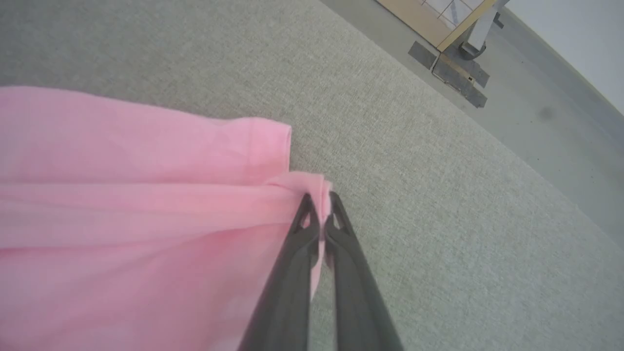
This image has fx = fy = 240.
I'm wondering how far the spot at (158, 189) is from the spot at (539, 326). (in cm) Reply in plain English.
I get 25.1 centimeters.
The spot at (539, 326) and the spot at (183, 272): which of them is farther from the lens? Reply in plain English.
The spot at (539, 326) is further.
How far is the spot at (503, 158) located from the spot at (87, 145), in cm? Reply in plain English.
26.3 centimeters
